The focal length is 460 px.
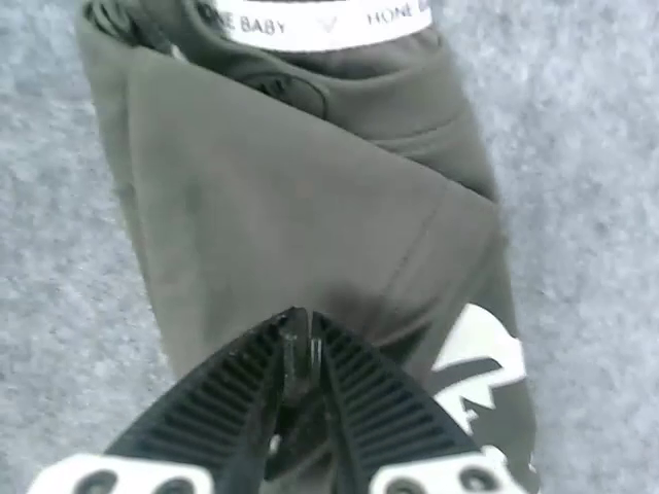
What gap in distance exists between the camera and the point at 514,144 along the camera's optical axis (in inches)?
6.03

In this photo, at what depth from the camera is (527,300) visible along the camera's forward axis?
170 mm

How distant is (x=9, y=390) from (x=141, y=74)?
11.5 cm

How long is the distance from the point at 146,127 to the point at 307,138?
4.3 centimetres

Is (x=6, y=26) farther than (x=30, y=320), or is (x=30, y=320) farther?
(x=30, y=320)

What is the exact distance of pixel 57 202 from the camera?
5.51 inches

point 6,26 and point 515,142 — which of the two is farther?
point 515,142

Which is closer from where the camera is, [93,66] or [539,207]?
[93,66]

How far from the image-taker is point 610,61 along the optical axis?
0.492 ft

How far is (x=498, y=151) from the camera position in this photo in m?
0.153

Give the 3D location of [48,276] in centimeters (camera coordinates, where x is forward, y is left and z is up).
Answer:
(14.6, 9.1, -0.9)

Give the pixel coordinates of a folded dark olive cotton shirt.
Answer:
(277,206)

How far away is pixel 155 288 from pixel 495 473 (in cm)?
10.9

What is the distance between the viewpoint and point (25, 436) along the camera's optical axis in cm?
16.0

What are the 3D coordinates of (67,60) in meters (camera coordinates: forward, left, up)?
(0.130, 0.076, 0.052)

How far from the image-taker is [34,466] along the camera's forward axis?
0.164 metres

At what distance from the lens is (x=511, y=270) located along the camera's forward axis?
0.544ft

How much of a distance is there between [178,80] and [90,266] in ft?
0.216
